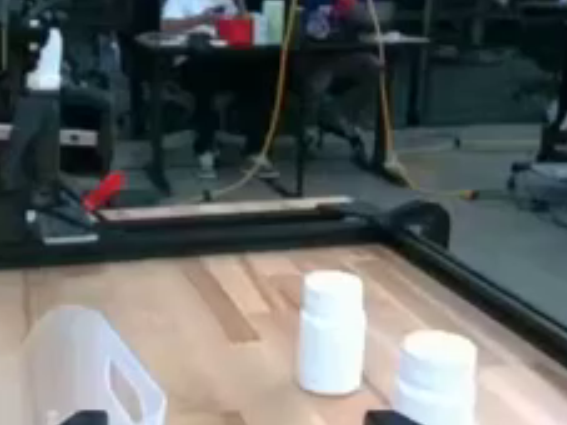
### In the real world, how wide is the white bottle located at <333, 291>?
0.038 metres

### The length of the white bottle located at <333, 291> is what?
0.078 metres

### Estimate depth: the white bottle located at <333, 291>.
0.494 metres

